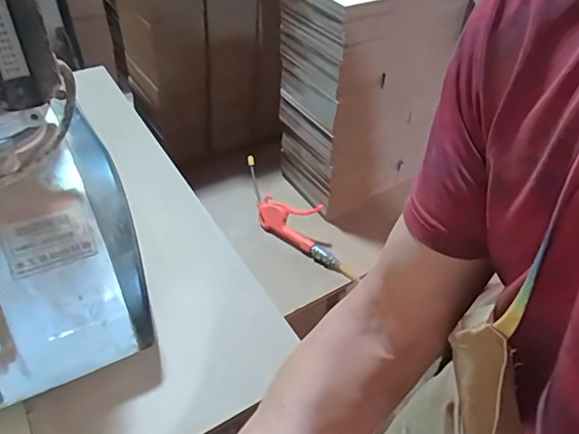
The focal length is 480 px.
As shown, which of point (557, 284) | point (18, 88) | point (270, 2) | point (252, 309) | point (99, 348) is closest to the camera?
point (557, 284)

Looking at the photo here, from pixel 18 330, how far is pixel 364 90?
60.1 cm

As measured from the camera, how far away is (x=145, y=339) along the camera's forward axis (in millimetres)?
521

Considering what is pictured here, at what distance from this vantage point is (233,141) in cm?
100.7

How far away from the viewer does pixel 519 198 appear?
24.4 centimetres

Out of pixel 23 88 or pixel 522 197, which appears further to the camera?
pixel 23 88

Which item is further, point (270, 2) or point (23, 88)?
point (270, 2)

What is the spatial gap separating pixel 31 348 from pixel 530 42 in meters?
0.476

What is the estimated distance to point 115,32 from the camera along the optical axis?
2499mm

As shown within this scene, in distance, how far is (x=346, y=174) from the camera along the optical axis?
888 millimetres

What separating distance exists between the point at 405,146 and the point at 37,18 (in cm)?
72.9

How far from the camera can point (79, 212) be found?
19.33 inches

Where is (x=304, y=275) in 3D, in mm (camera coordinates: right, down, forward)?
(26, 100, 822)

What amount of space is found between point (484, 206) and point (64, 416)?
0.449 m

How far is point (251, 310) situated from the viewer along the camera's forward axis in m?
0.616

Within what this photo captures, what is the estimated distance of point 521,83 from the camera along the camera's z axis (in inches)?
9.21

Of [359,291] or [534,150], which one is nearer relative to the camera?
[534,150]

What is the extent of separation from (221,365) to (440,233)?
0.351 metres

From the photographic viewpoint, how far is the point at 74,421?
48.2cm

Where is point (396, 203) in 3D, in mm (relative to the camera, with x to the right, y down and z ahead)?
(233, -28, 1037)

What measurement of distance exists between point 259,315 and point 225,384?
0.099m

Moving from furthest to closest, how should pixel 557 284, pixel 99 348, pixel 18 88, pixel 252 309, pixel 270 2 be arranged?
pixel 270 2 > pixel 252 309 > pixel 99 348 > pixel 18 88 > pixel 557 284

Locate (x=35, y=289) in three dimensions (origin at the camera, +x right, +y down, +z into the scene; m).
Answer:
(-0.243, 0.069, 0.456)
